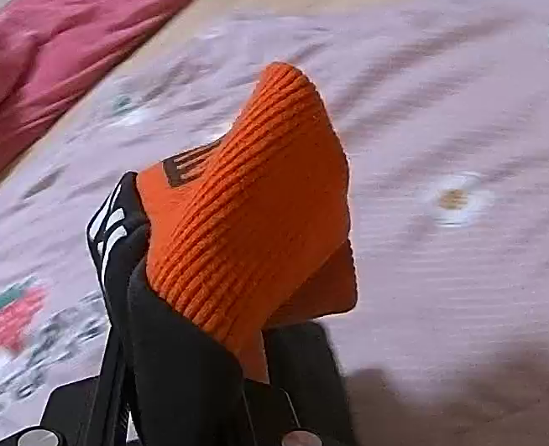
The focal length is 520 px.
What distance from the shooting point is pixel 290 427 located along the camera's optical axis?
85 mm

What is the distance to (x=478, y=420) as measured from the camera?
171mm

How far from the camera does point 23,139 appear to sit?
80.1cm

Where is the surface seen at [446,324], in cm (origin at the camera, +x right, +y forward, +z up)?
(7.4, 20.8, -4.2)

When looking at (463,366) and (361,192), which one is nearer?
(463,366)

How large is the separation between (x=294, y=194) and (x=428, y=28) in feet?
1.01

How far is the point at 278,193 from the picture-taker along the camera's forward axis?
8.2 centimetres

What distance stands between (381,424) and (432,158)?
0.15 meters

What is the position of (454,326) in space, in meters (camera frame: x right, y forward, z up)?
(0.077, 0.205, -0.043)

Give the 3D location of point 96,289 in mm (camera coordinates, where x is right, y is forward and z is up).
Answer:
(-128, 355, -49)

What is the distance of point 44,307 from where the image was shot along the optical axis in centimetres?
37.5

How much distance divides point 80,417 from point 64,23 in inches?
37.71

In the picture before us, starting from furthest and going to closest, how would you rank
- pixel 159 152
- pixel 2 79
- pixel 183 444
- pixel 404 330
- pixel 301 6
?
pixel 2 79, pixel 301 6, pixel 159 152, pixel 404 330, pixel 183 444

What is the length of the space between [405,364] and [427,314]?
0.081 ft

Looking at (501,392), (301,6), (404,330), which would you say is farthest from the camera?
(301,6)

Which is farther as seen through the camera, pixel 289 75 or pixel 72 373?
pixel 72 373

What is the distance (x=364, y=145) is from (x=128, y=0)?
2.500 ft

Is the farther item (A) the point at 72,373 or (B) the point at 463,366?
(A) the point at 72,373

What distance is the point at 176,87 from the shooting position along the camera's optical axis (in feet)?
1.85

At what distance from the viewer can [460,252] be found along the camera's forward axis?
0.23 m

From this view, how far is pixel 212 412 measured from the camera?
0.252ft

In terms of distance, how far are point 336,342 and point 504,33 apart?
0.760 ft

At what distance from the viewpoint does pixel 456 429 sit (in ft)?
0.57
